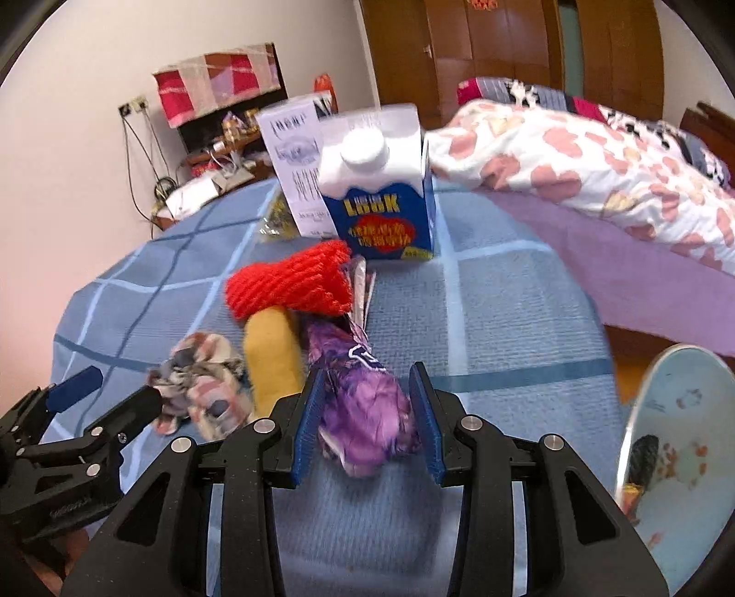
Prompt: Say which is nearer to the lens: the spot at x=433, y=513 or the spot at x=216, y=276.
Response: The spot at x=433, y=513.

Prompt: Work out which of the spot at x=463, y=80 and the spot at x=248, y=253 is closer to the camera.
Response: The spot at x=248, y=253.

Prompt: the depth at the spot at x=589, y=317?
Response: 0.141 metres.

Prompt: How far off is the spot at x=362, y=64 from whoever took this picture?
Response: 2.674 metres.

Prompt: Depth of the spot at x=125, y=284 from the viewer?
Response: 0.276 metres.

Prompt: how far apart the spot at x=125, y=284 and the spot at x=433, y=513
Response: 0.405 metres.

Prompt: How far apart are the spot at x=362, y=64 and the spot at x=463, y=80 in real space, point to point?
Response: 1.362 metres.

